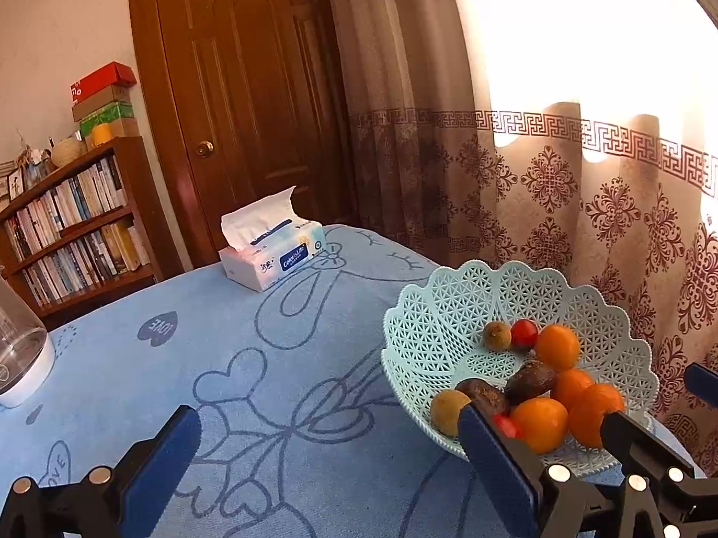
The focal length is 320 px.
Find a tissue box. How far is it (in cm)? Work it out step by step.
Position in the image: (286, 249)
Edge pixels: (267, 233), (284, 275)
Size in the image = √((284 - 267)² + (275 - 233)²) = 45 px
True size ≈ 6.2 cm
Depth = focal length × true size / size in the image = 320 × 6.2 / 45 = 44.1 cm
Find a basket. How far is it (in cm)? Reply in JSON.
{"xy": [435, 324], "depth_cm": 26.4}
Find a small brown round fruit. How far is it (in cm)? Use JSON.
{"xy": [446, 404], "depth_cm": 17.5}
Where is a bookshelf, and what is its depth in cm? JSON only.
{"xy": [141, 211], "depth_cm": 101.3}
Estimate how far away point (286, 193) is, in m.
0.433
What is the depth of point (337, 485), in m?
0.186
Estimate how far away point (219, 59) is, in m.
0.927
